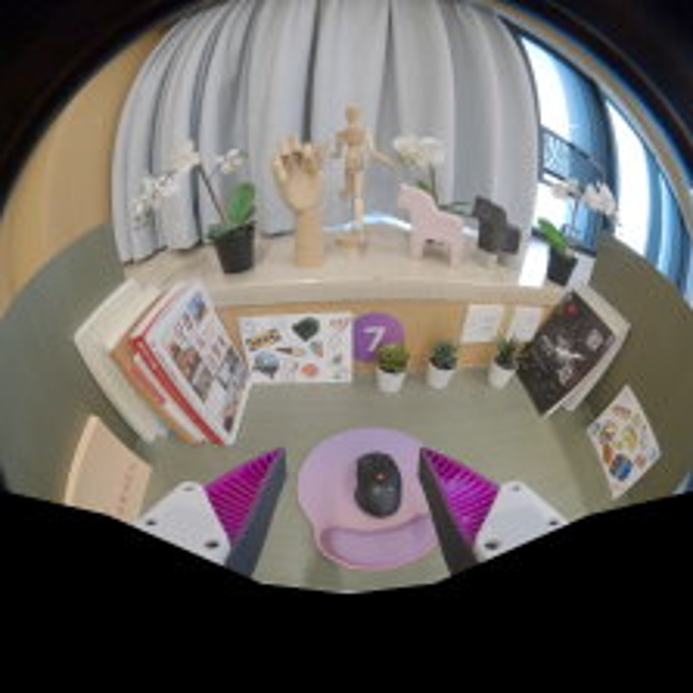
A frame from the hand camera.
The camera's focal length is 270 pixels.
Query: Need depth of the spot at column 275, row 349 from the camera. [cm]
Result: 51.8 centimetres
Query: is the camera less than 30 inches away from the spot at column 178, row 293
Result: yes
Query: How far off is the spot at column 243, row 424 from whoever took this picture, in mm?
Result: 471 millimetres
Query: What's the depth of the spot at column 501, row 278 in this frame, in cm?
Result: 48.4 centimetres
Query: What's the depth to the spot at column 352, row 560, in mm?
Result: 273 millimetres
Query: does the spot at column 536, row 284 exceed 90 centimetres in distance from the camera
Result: no
